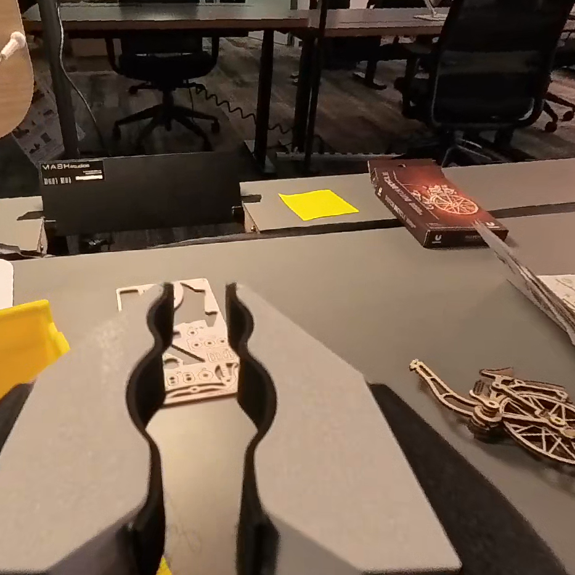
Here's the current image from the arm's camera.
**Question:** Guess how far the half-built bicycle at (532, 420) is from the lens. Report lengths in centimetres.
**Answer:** Approx. 34.9 cm

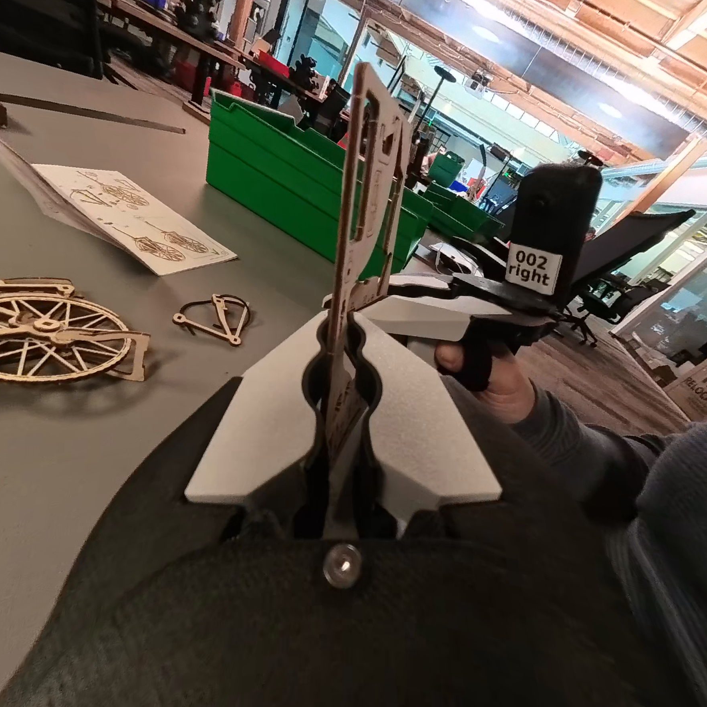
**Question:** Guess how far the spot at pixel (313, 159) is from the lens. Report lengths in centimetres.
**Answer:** Approx. 35.6 cm

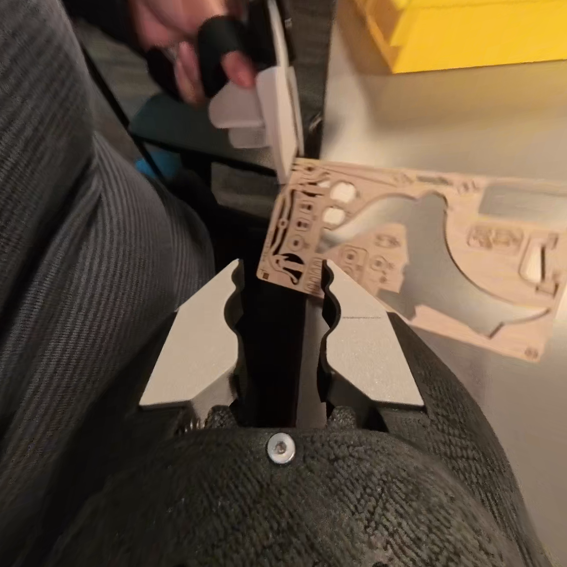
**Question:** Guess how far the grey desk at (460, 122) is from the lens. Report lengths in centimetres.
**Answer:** Approx. 22.6 cm

